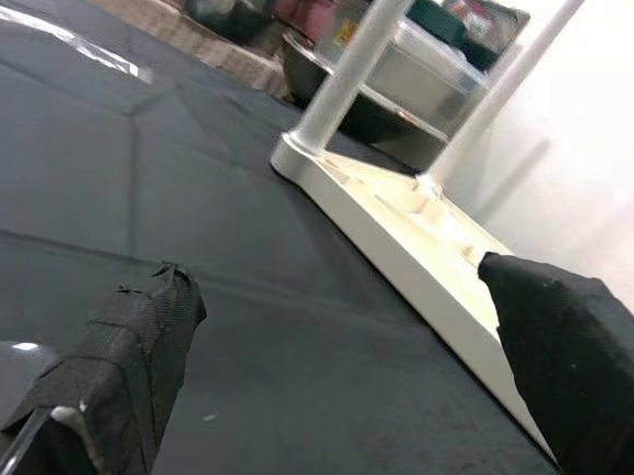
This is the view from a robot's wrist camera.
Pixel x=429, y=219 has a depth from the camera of 639 millimetres.
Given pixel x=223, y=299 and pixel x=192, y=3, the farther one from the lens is pixel x=192, y=3.
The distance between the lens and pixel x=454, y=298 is 373 millimetres.
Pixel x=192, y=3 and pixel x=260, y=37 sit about 186 millimetres from each other.
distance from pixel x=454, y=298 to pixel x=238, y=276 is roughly 186 millimetres
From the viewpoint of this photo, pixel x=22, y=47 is 382 millimetres away.
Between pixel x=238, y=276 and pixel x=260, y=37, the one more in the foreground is pixel x=238, y=276.
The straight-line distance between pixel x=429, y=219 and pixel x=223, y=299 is 439 millimetres.
